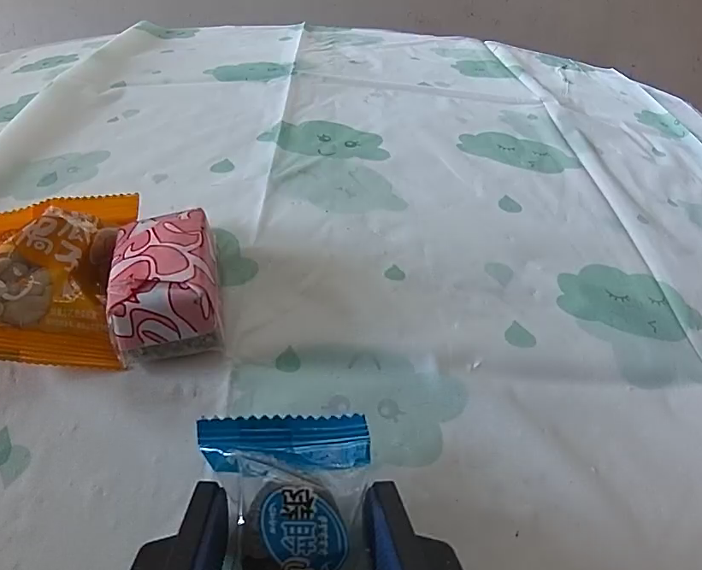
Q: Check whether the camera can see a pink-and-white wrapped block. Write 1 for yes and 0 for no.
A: 1
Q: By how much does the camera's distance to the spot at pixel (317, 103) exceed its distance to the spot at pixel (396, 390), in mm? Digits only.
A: 154
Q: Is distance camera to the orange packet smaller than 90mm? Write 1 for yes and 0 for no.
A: 0
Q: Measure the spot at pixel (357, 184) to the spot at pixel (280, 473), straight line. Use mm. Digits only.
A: 157
